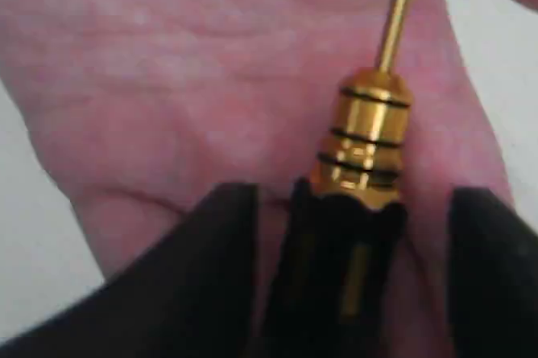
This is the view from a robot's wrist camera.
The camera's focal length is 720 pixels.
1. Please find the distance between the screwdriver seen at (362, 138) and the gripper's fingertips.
2.0 cm.
